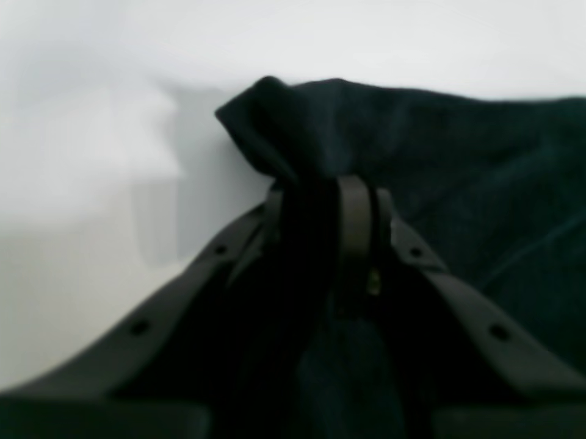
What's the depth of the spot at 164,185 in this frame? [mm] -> Roughly 121 mm.
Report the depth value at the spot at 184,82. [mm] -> Roughly 129 mm.
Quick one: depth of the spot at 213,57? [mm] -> Roughly 133 mm.
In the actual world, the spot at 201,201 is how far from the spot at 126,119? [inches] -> Roughly 1.5 in.
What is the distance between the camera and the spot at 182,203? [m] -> Roughly 0.120 m.
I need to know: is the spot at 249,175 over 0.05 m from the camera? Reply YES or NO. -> YES.
